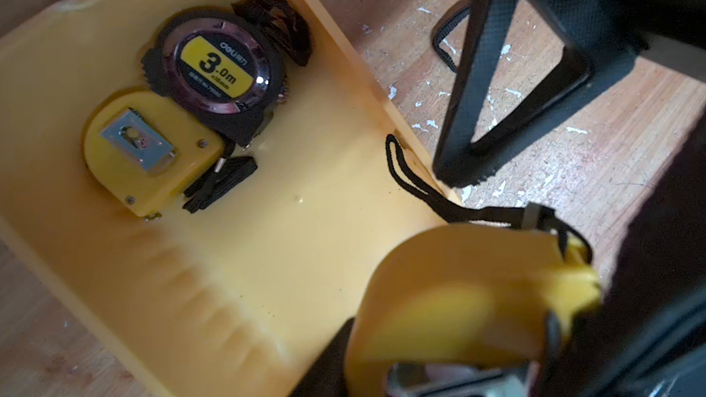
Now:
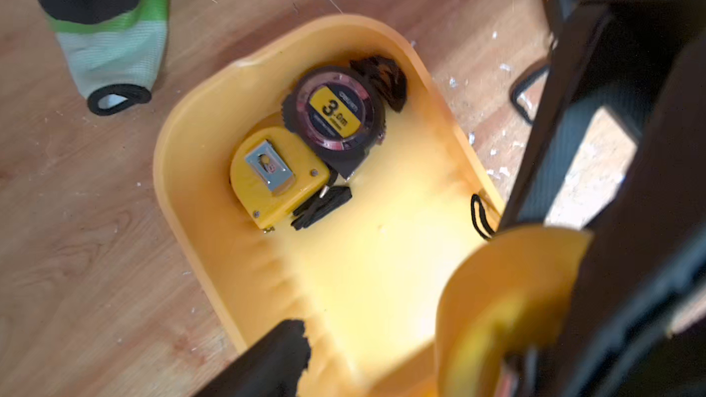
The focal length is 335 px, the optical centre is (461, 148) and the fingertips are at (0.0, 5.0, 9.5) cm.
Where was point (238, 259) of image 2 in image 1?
[114, 255]
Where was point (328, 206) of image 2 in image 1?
[228, 182]
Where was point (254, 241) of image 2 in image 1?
[134, 232]
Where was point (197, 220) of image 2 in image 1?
[33, 217]
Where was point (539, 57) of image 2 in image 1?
out of view
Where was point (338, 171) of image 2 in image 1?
[233, 139]
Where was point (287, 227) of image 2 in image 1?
[179, 211]
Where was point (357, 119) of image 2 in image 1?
[248, 74]
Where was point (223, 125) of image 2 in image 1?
[57, 92]
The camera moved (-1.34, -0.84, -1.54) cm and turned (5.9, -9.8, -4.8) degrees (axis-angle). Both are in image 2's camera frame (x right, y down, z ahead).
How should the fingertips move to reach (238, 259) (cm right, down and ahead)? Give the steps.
Same point in image 1: (114, 255)
Lens distortion: small
Without the rotation = (114, 255) rotated by (-5.9, 9.8, 4.8) degrees = (200, 251)
Parallax in x = 200 - 238 = -38 px
Pixels from centre = 200 - 461 = -261 px
Depth = (focal length * move right - pixels from centre * move ahead) / parallax = (335 * (-1.34) - (-261) * (-1.54)) / (-38) = (-448.9 - 401.94) / (-38) = -850.84 / (-38) = 22.4 cm
Right of the camera ~ -14.9 cm
Down from the camera ~ 7.0 cm
From the fingertips = (right, down, depth) - fingertips = (-14.9, 7.0, 22.4) - (0.0, 5.0, 9.5) = (-14.9, 2.0, 12.9) cm
Between the fingers? no
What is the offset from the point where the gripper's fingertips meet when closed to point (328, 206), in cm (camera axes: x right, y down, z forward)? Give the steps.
Same point in image 1: (228, 182)
Lens distortion: small
Without the rotation = (228, 182) rotated by (-5.9, 9.8, 4.8) degrees = (299, 197)
Parallax in x = 299 - 328 = -29 px
Pixels from centre = 299 - 461 = -162 px
Depth = (focal length * move right - pixels from centre * move ahead) / parallax = (335 * (-1.34) - (-162) * (-1.54)) / (-29) = (-448.9 - 249.48) / (-29) = -698.38 / (-29) = 24.1 cm
Right of the camera ~ -9.6 cm
Down from the camera ~ 4.0 cm
From the fingertips = (right, down, depth) - fingertips = (-9.6, 4.0, 24.1) - (0.0, 5.0, 9.5) = (-9.6, -1.0, 14.6) cm
Between the fingers? no
